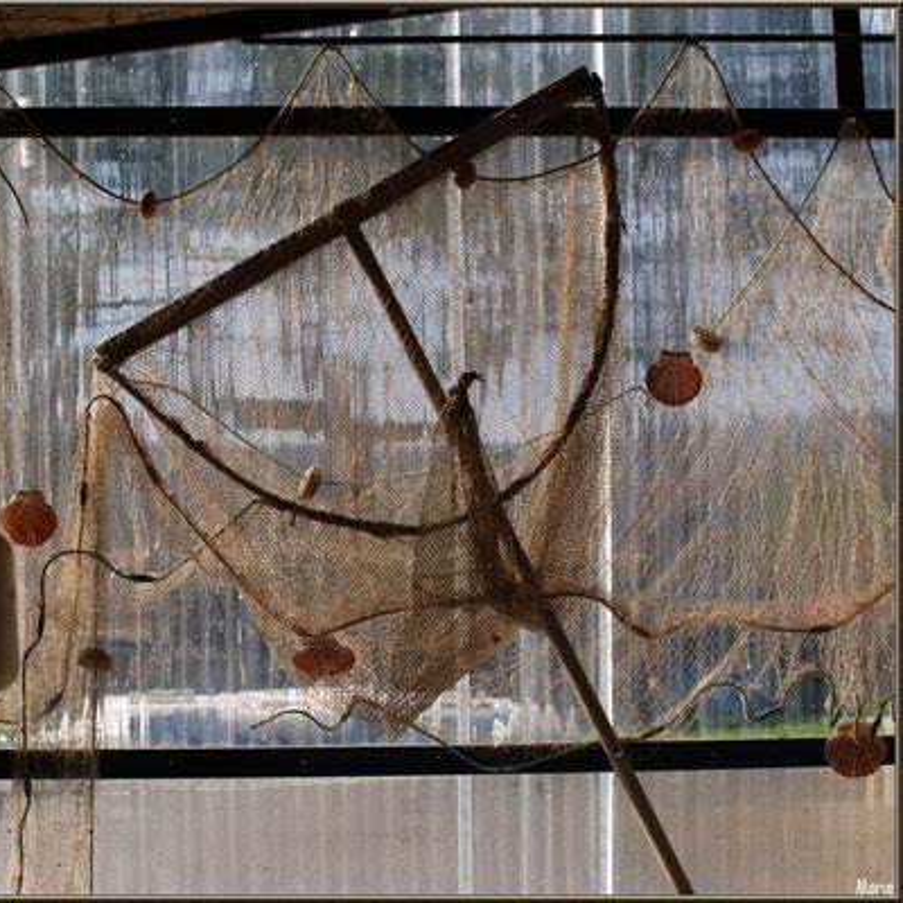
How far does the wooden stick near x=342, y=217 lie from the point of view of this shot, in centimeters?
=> about 274.9 cm
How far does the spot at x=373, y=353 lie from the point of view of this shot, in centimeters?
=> about 278.7 cm
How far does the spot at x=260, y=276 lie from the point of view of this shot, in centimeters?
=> about 275.0 cm
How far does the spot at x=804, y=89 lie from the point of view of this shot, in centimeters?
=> about 308.1 cm
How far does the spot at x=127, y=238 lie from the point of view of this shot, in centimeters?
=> about 283.3 cm
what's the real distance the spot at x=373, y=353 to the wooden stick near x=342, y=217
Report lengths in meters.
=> about 0.204 m
